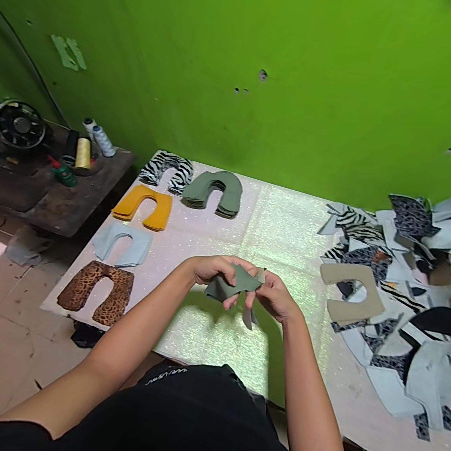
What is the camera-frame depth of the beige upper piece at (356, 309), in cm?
58.9
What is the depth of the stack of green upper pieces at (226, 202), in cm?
73.1
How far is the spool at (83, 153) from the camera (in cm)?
76.6
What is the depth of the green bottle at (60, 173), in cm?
72.3
